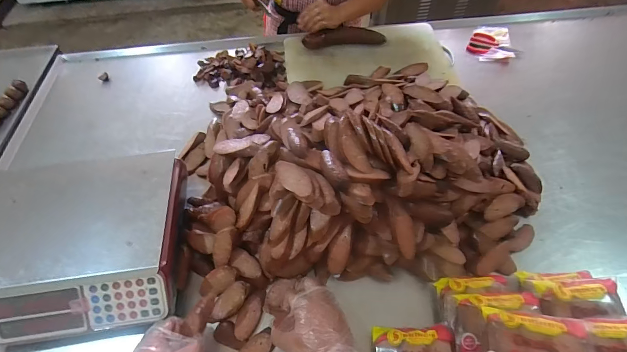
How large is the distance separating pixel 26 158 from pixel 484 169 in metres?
1.01

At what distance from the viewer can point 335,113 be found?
70.0cm

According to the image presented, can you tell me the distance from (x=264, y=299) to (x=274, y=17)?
2.803ft

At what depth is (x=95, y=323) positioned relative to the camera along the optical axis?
55.6 cm

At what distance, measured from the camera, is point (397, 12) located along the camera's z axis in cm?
179.3

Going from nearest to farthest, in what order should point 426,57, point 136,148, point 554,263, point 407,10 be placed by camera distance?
point 554,263
point 136,148
point 426,57
point 407,10

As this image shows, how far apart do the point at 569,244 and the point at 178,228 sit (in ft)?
2.48

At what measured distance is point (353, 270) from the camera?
0.61 metres

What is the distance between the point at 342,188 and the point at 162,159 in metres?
0.36

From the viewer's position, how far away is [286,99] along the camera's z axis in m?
0.75

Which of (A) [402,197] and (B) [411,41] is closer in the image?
(A) [402,197]

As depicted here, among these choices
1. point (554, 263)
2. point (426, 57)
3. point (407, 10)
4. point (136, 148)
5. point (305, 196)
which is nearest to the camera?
point (305, 196)

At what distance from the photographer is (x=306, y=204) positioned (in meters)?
0.56

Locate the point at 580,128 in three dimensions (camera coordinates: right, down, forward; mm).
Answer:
(628, -112, 786)

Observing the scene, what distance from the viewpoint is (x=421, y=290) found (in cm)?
61.8

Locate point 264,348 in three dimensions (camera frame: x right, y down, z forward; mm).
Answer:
(-82, 288, 559)

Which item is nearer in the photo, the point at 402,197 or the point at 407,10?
the point at 402,197

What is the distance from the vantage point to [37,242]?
57.4 centimetres

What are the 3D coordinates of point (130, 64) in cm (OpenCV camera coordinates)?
(-55.8, -34.0, 101.7)

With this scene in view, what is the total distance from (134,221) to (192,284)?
0.525ft

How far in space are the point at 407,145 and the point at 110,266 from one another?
0.55 meters

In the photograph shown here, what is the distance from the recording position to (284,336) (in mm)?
526

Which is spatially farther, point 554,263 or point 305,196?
point 554,263
